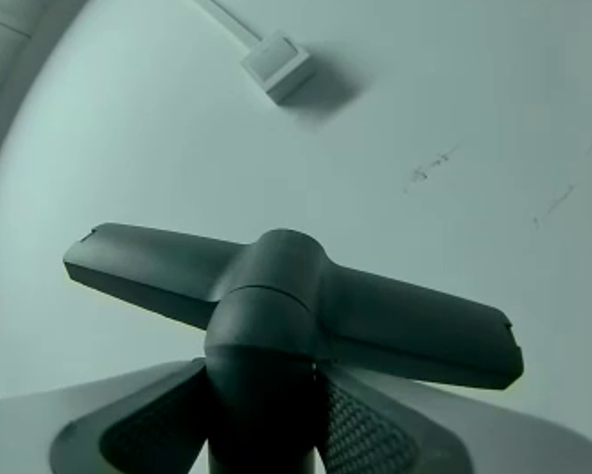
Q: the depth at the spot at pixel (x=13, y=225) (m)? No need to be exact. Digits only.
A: 0.65
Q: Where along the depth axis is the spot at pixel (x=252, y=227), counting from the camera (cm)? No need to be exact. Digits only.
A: 41
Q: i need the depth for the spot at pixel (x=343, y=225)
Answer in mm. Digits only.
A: 377
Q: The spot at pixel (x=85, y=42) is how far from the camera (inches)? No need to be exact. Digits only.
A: 21
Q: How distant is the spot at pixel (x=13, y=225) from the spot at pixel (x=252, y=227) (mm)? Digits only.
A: 946
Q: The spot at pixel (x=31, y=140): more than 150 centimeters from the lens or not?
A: Nope
